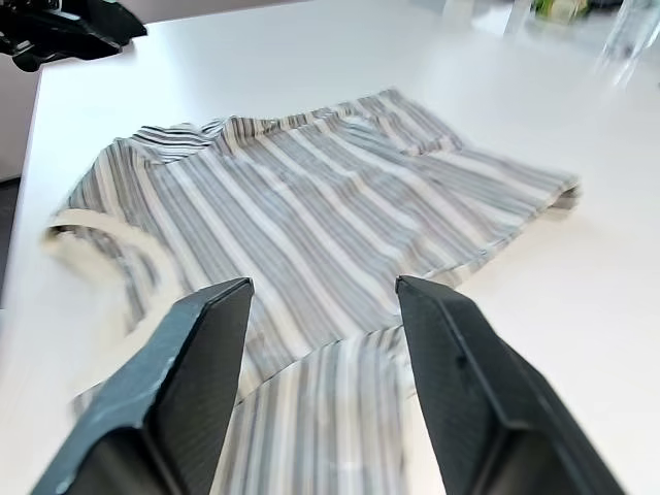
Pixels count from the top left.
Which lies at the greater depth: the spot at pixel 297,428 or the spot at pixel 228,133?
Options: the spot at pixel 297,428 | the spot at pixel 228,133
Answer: the spot at pixel 228,133
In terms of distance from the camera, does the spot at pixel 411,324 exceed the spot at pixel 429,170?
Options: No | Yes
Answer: No
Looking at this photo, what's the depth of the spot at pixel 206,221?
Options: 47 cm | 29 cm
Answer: 29 cm
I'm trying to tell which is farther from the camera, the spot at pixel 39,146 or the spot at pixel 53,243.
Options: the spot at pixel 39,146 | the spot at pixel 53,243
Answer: the spot at pixel 39,146
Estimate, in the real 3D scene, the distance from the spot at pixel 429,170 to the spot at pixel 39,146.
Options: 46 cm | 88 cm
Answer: 46 cm
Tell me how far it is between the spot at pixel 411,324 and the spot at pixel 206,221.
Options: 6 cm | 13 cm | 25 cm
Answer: 25 cm
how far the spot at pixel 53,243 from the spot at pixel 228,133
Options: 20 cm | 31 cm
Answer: 20 cm
